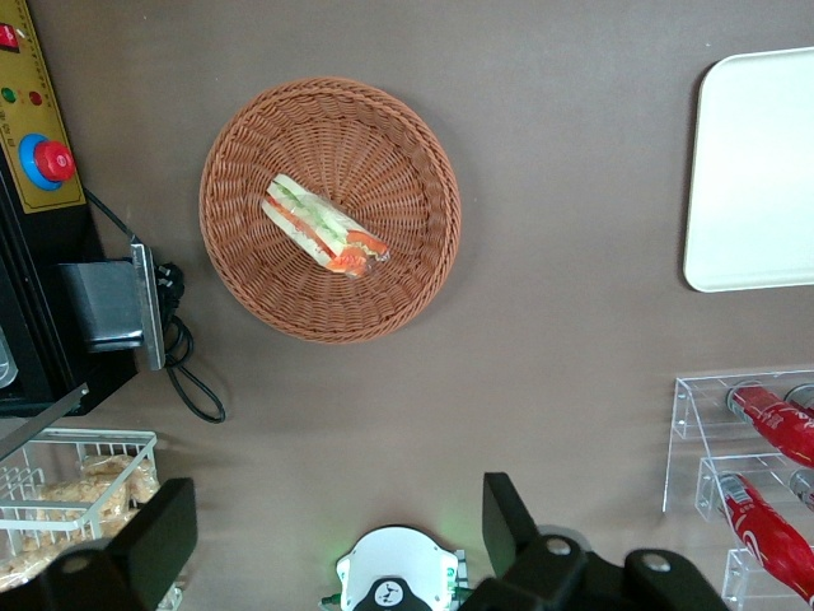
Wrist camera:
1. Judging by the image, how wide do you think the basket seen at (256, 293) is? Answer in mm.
289mm.
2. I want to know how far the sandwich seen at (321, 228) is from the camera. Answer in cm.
49.1cm.
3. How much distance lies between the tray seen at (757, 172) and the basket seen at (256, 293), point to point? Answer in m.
0.600m.
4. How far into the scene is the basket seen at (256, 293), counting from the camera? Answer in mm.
588mm.
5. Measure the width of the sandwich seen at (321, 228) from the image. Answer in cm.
5.3cm.
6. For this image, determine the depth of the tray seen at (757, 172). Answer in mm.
564mm.
